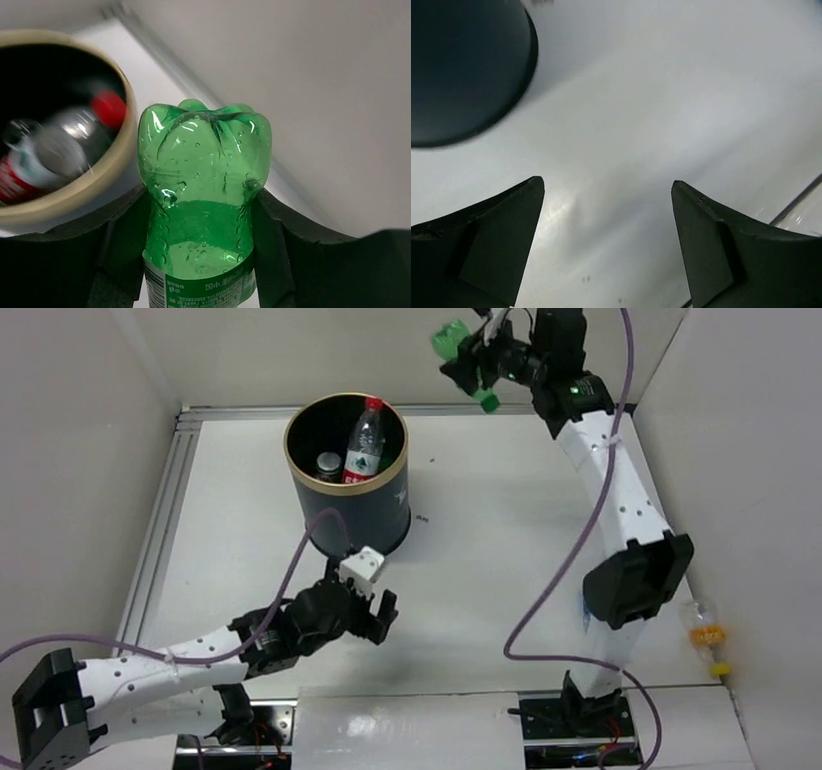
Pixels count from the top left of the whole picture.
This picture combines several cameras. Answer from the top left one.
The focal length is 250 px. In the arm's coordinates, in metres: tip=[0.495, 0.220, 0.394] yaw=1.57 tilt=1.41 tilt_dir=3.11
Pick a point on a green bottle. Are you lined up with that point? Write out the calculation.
Green bottle: at (205, 193)
Going straight down, the gripper lands at: (201, 184)
Offset right in the picture ≈ -0.004 m
Offset up in the picture ≈ -0.020 m
Picture right, in the arm's axes = (cos(yaw), sin(yaw)) = (cos(1.57), sin(1.57)) = (0.001, 1.000)
Picture up, in the arm's axes = (-sin(yaw), cos(yaw)) = (-1.000, 0.001)
Move = offset right · picture right + offset up · picture up = -0.004 · (0.001, 1.000) + (-0.020) · (-1.000, 0.001) = (0.020, -0.004) m
Target = tip + move = (0.495, 0.220) + (0.020, -0.004) = (0.515, 0.216) m
Length of the move = √(0.020² + (-0.004)²) = 0.02040 m
Lined up (within 0.02 m)? 0.02040 ≥ 0.02, so no
